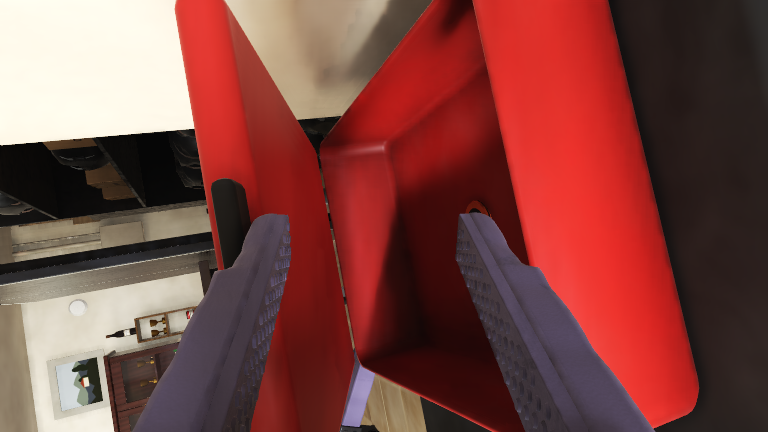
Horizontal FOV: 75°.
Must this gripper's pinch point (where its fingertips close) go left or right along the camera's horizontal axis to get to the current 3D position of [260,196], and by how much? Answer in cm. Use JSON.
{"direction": "left", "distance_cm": 4.1}

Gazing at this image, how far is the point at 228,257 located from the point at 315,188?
227 mm

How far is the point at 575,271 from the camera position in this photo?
191 mm

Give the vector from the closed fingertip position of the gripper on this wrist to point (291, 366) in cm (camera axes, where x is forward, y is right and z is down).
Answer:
(0.7, -2.9, 4.6)

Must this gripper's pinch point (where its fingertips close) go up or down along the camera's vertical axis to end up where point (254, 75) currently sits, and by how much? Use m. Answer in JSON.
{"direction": "up", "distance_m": 0.066}

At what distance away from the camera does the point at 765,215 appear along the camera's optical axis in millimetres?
174

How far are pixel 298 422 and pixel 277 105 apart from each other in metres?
0.160

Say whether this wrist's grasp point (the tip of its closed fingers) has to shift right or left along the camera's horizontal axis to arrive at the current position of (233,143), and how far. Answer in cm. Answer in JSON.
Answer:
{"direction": "left", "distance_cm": 4.9}

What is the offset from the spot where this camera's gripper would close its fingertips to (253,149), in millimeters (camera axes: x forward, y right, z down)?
(13, -44, -31)

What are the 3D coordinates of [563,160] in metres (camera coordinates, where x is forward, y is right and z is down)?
(0.197, 0.070, -0.022)

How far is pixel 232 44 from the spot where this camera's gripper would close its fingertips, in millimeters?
87

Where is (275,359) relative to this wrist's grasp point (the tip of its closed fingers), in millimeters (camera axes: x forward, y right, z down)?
(0, -33, 41)

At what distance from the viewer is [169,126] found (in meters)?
0.474

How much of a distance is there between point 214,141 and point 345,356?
0.753 ft

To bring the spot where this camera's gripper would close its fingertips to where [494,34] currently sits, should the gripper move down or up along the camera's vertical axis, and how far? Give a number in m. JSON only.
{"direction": "up", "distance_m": 0.077}

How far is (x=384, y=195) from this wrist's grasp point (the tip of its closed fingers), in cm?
30.0

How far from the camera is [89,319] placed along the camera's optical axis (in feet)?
17.517

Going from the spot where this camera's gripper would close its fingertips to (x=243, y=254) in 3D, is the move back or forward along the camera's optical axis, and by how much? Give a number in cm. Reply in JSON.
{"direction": "back", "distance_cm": 3.2}

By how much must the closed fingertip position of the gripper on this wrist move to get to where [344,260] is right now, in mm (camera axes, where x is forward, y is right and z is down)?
(278, -32, 33)

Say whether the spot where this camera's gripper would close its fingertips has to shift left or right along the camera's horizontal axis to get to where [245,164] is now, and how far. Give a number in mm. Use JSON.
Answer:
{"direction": "left", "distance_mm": 45}
